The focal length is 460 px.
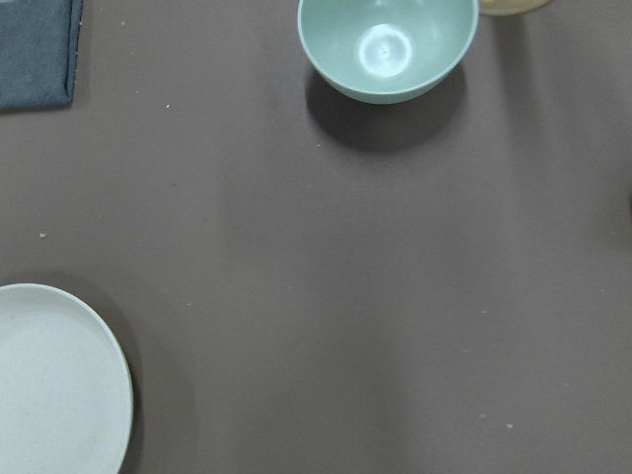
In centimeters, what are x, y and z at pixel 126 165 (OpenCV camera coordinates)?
(-17.1, -6.3, 40.9)

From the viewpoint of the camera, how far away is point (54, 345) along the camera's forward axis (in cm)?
38.8

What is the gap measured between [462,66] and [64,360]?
0.416 metres

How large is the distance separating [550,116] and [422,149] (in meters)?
0.105

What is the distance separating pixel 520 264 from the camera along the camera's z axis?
1.146ft

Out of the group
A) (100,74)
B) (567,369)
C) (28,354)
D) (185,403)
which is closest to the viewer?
(567,369)

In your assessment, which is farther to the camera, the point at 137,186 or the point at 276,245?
the point at 137,186

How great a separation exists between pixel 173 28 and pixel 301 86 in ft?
0.460

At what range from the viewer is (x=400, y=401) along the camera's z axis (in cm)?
34.3

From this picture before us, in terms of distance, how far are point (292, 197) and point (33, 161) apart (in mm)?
249

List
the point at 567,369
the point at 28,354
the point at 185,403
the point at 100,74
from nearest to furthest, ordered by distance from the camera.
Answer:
the point at 567,369, the point at 185,403, the point at 28,354, the point at 100,74

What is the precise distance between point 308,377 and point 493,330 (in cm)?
14.5

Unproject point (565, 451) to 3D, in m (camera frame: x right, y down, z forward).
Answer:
(0.176, 0.153, 0.322)

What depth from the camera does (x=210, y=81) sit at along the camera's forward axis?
0.413 meters

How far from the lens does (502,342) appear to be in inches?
13.44

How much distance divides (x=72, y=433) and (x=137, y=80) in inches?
12.26

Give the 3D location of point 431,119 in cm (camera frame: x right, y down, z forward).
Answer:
(9.4, -9.6, 37.9)

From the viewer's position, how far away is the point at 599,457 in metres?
0.319

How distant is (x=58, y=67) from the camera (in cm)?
42.6

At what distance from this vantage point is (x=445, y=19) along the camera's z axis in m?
0.362

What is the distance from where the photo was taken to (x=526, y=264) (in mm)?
349

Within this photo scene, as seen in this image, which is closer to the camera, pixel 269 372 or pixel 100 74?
pixel 269 372

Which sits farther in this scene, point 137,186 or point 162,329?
point 137,186
